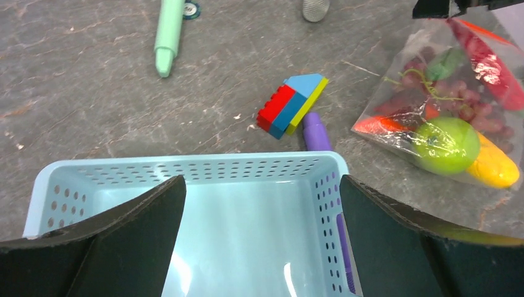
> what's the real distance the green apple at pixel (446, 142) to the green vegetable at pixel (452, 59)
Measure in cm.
About 11.6cm
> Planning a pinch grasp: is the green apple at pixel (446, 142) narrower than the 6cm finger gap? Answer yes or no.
No
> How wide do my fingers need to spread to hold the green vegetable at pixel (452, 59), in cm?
About 3.2cm
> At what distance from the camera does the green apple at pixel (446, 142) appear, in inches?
About 13.2in
